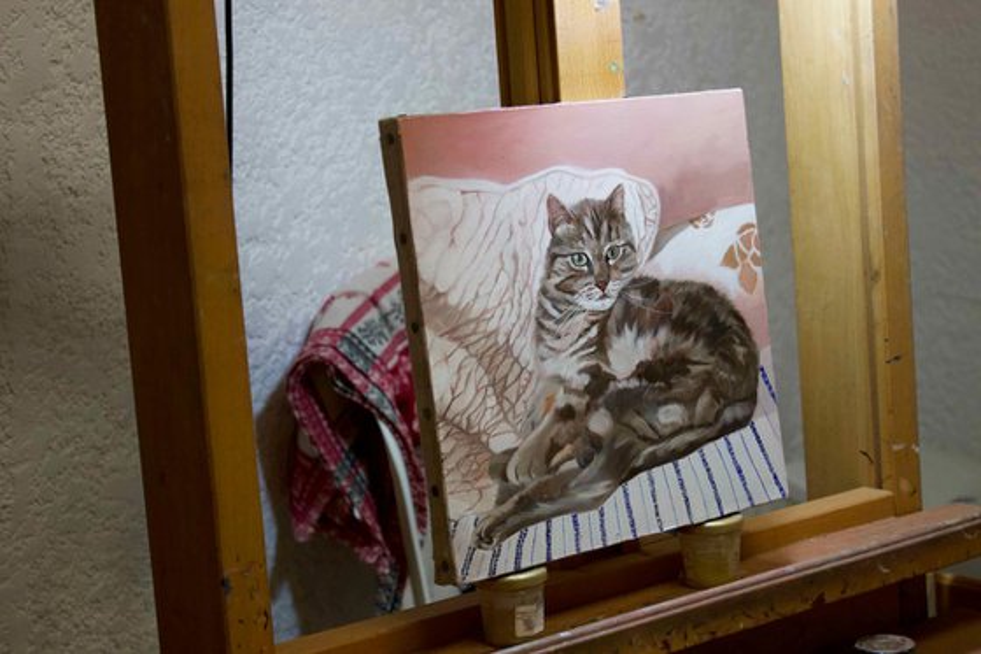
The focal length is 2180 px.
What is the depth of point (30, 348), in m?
2.268
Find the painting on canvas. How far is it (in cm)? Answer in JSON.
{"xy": [582, 323], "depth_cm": 188.1}
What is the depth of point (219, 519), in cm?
170.0
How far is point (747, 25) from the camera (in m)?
3.085
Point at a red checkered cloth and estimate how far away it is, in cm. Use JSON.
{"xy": [349, 426], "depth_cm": 263.1}
